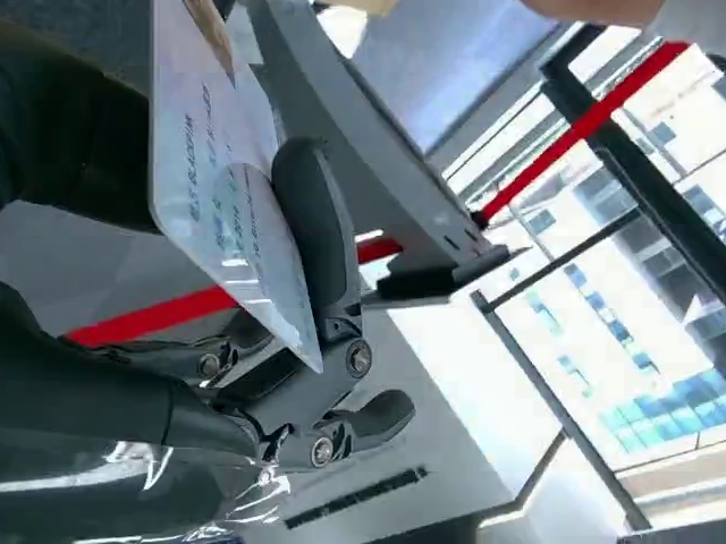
### Which one is closer up, the surface at <422, 407> or the surface at <337, 503>?
The surface at <422, 407>.

### The surface at <572, 256> — depth?
11.6 feet.

### Now find how far the surface at <633, 515> is from the surface at <404, 162>.
10.5 feet.

### distance camera the surface at <404, 162>
4.4 feet.

### Compute the depth of the surface at <633, 515> in camera coordinates.
10.9 feet.

### Is the gap between the camera and the surface at <449, 150> smaller than 17 feet?
Yes.

